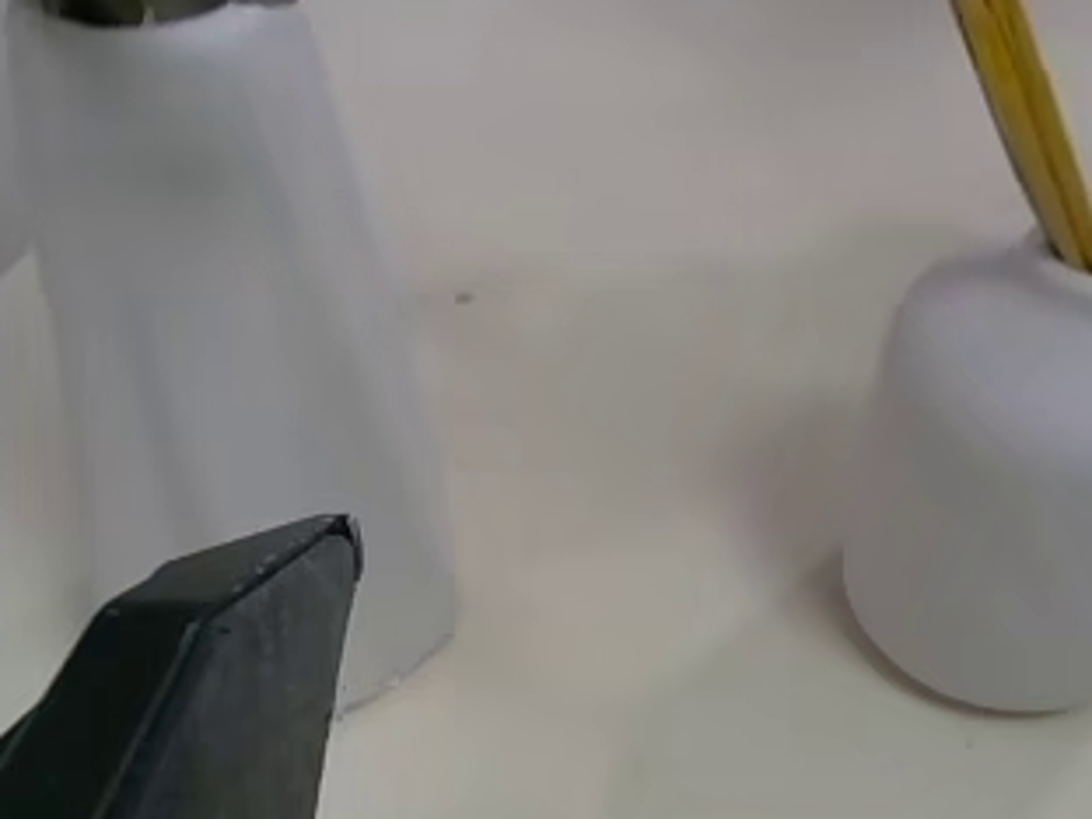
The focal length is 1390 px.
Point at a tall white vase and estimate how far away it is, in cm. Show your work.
Position in the image: (215, 323)
Edges: (59, 370), (397, 310)
Size in pixels = √((397 − 59)² + (370 − 310)²) = 343 px
Real size ≈ 5.7 cm
Depth = focal length × real size / size in pixels = 1390 × 5.7 / 343 = 23.1 cm
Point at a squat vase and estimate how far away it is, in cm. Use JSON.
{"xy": [1037, 474], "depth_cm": 23.9}
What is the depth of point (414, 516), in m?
0.271
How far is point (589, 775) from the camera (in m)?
0.270
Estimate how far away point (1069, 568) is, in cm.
24.6
